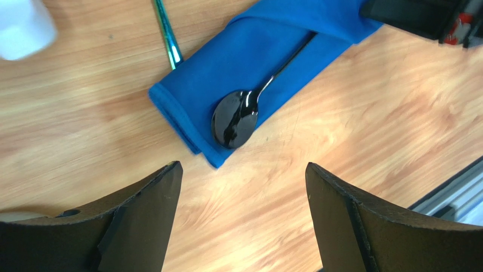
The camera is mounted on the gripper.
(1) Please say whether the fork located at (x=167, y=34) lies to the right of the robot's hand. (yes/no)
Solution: no
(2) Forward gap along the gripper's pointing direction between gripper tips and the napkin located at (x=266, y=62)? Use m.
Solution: About 0.101 m, forward only.
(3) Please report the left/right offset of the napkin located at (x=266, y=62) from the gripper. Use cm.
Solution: Estimate: 1.8 cm to the right.
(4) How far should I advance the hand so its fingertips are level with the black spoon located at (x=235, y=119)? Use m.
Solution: The black spoon located at (x=235, y=119) is 0.054 m ahead.
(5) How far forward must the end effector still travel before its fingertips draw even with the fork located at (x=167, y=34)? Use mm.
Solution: Around 90 mm to go.
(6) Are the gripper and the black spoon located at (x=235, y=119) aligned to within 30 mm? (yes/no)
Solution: yes
